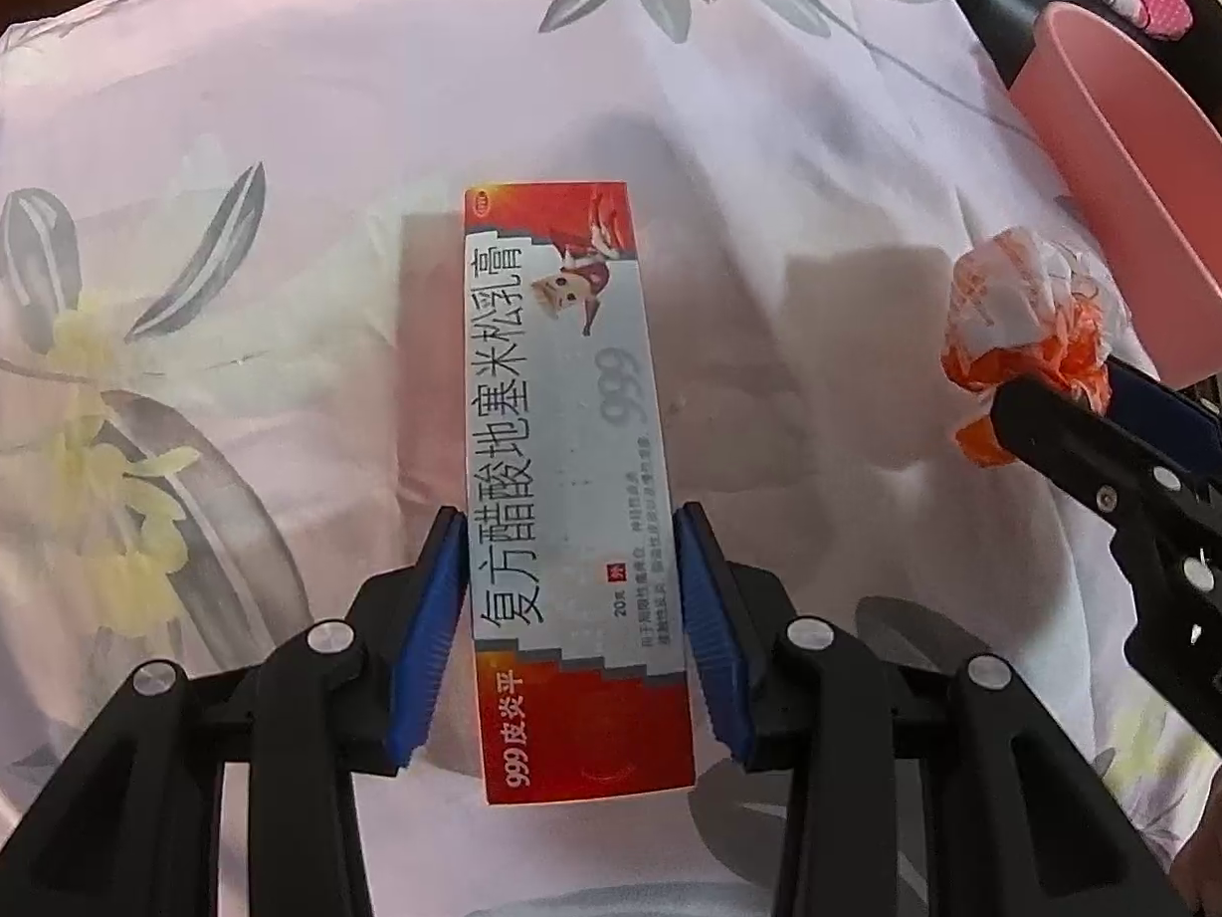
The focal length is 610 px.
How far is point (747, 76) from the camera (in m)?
0.193
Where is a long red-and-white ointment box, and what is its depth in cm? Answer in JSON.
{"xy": [581, 678], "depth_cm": 10.1}
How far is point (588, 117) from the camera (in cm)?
18.1
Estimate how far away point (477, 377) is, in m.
0.125
